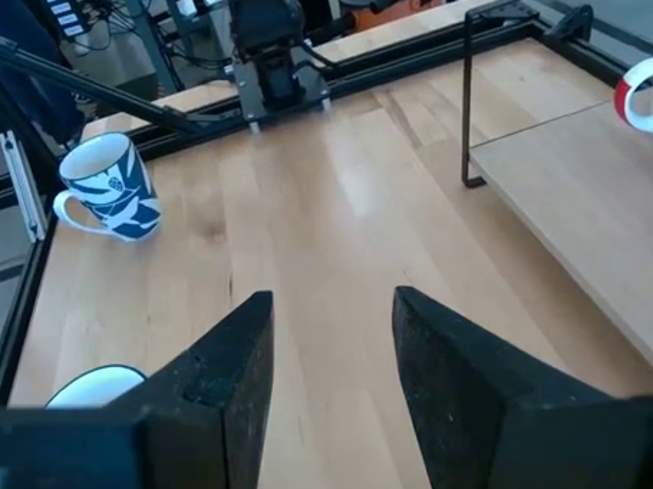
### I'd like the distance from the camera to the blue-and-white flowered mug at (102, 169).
0.483 meters

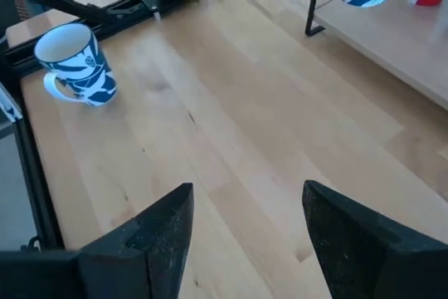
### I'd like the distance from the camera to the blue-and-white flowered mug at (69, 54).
0.367 meters

